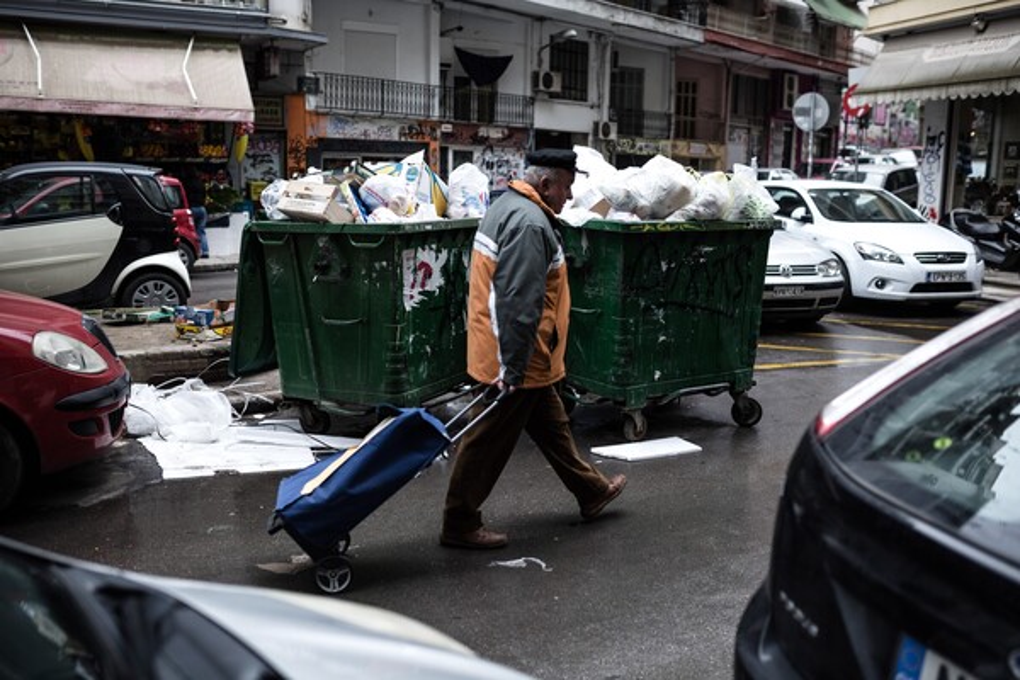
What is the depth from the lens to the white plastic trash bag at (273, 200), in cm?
654.3
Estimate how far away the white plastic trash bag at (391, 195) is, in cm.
639.8
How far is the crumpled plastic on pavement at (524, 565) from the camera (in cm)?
465.6
